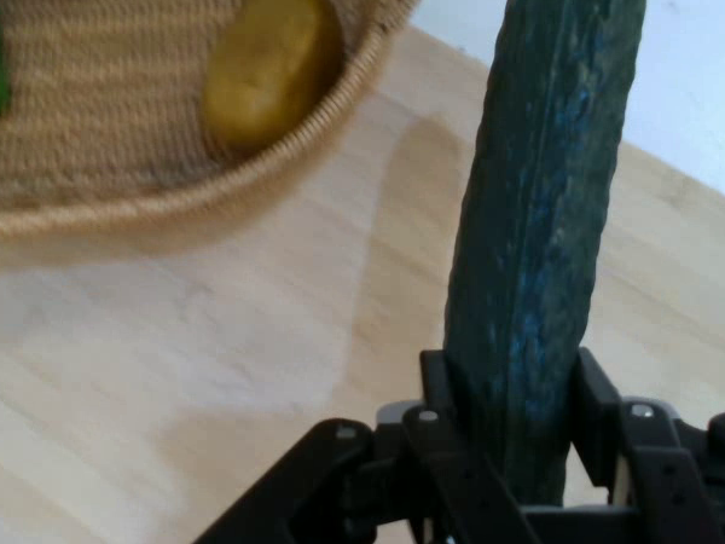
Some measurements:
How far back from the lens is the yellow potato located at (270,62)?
13.4 inches
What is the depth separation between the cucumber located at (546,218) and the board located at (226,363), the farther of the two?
7.7 inches
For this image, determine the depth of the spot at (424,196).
14.8 inches
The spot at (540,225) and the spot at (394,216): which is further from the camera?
The spot at (394,216)
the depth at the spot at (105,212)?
12.6 inches
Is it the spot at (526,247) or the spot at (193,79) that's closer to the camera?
The spot at (526,247)
